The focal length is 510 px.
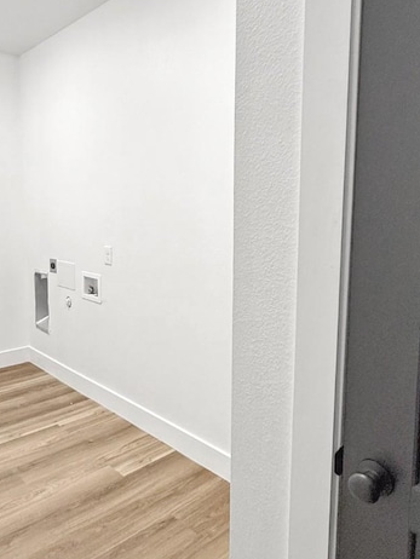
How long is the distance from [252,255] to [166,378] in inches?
78.4

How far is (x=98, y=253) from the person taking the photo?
3.38 metres

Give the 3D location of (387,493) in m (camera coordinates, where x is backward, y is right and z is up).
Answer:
(-0.85, 0.29, -0.35)

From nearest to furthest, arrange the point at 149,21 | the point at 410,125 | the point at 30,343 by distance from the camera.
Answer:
the point at 410,125 < the point at 149,21 < the point at 30,343

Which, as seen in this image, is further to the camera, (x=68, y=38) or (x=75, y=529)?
(x=68, y=38)

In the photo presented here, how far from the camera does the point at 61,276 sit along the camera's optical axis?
3772 millimetres

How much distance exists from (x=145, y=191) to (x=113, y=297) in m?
0.75

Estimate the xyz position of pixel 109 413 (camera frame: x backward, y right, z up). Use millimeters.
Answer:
(-3324, -681, -906)

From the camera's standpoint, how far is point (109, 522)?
215 cm

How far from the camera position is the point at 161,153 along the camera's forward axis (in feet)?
9.28

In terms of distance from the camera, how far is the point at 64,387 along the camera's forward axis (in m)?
3.78

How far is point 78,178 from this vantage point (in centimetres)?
353

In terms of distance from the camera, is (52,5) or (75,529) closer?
(75,529)

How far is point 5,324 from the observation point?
4.21 meters

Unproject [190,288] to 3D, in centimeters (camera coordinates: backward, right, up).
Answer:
(-272, -11, -6)

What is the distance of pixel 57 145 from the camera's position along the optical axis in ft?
12.2

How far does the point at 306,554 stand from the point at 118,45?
295 centimetres

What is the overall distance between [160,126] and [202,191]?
50 cm

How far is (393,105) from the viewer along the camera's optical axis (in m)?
0.82

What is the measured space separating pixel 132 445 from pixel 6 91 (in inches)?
118

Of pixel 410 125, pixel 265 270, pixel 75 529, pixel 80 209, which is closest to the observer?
pixel 410 125

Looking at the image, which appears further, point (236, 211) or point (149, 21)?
point (149, 21)

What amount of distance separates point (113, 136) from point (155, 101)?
45 cm
